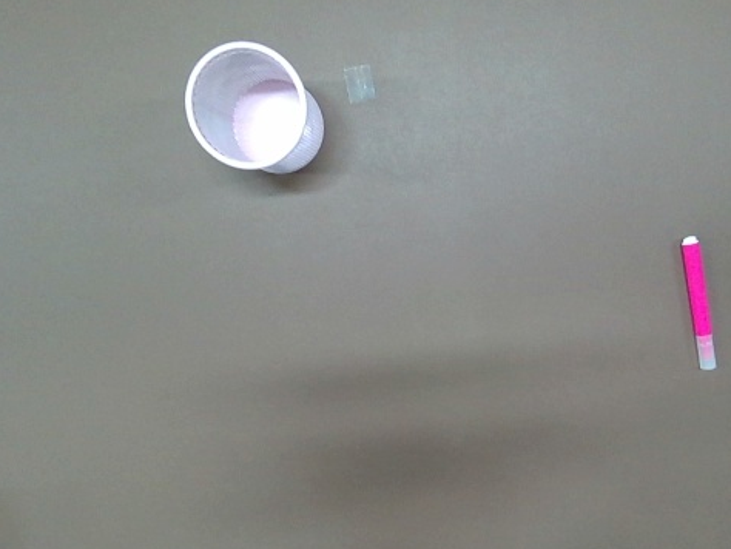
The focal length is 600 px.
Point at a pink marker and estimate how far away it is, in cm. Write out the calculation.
Position in the image: (690, 245)
Edge pixels: (689, 236), (709, 369)
Apparent span = sqrt((709 - 689)^2 + (369 - 236)^2) = 134 px
Real span ≈ 13.4 cm
Distance = focal length * real span / apparent span = 600 * 13.4 / 134 = 60.0 cm
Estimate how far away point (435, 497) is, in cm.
61.8
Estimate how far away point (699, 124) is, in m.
0.55
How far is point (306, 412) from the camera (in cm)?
59.4
